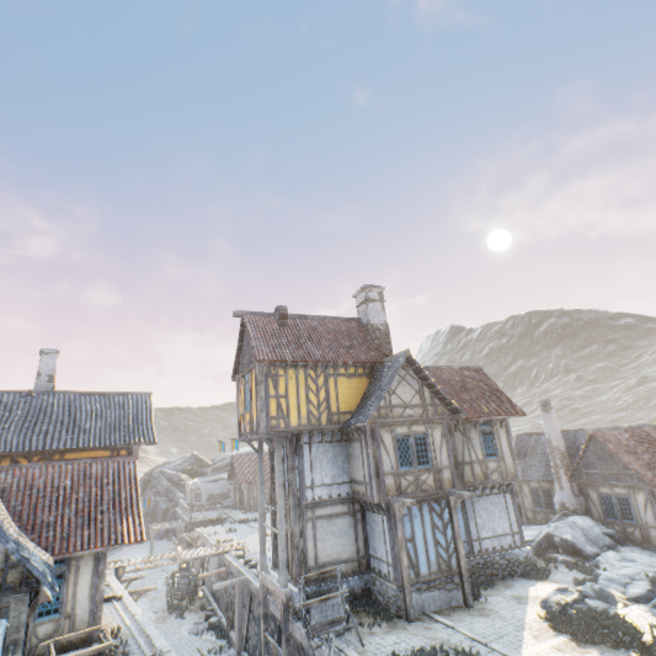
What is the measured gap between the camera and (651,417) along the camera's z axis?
216 feet

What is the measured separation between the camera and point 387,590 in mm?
15892

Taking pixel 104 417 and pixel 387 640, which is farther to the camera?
pixel 104 417

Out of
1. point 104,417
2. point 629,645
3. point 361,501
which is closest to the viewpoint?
point 629,645

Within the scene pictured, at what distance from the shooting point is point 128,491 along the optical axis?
1613 centimetres

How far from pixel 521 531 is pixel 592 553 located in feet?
11.9

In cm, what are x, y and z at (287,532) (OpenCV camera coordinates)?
(-192, 936, 1831)

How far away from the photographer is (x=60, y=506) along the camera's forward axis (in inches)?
572

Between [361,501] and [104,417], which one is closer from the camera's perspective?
[361,501]

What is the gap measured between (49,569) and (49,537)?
12.0ft

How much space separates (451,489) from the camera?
1735 centimetres

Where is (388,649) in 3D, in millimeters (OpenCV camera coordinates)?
(1868, 10255, 13117)

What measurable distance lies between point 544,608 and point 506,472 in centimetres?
572

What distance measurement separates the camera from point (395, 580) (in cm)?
1566

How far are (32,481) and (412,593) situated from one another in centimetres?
1517

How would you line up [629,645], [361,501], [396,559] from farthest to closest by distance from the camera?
1. [361,501]
2. [396,559]
3. [629,645]

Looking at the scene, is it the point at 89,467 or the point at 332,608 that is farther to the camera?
the point at 89,467

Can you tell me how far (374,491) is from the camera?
53.3 ft

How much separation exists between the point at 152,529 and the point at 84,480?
27.3m

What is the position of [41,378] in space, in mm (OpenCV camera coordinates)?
(-15552, 2800, 20618)

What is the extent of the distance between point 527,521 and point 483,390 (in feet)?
43.5

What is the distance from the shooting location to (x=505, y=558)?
19.1 m

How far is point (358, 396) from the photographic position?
1908 cm
